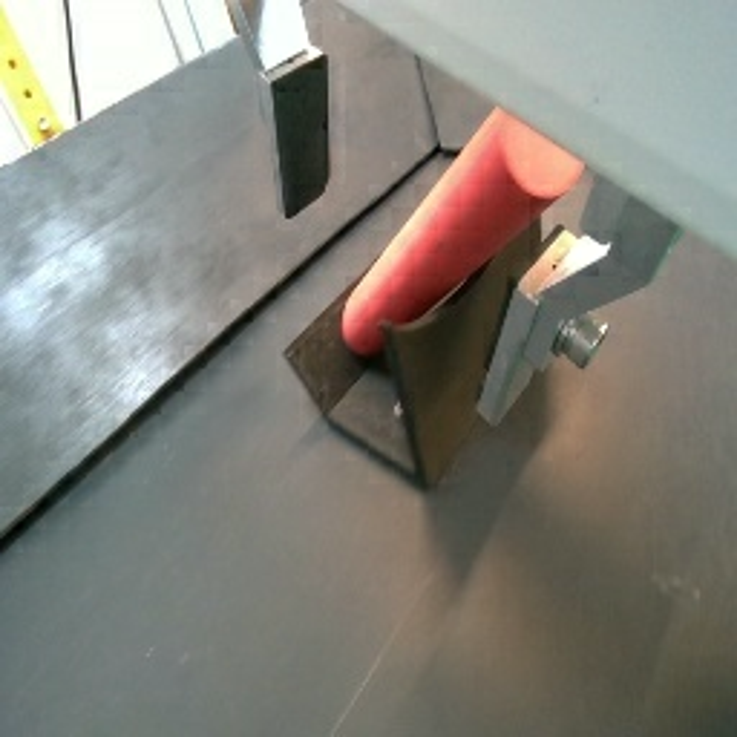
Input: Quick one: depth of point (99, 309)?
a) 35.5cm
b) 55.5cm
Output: a
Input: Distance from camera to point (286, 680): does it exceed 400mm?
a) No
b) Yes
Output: a
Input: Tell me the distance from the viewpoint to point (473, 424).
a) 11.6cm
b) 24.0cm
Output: b
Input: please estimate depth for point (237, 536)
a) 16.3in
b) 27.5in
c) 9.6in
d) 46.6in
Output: c
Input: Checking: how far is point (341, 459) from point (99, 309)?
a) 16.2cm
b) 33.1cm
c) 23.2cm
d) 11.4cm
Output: c
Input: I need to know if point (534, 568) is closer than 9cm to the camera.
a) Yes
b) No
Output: b
